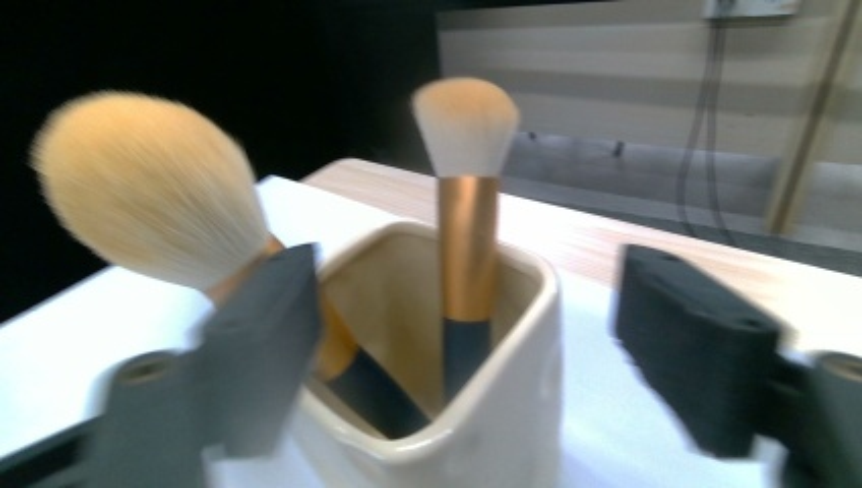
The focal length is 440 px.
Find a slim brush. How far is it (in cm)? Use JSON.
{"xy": [468, 245], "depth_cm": 13.7}
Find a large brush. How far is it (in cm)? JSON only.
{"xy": [153, 184], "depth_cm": 10.1}
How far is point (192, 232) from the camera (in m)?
0.105
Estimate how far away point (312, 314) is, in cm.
8.7
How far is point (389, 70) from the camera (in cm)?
113.1
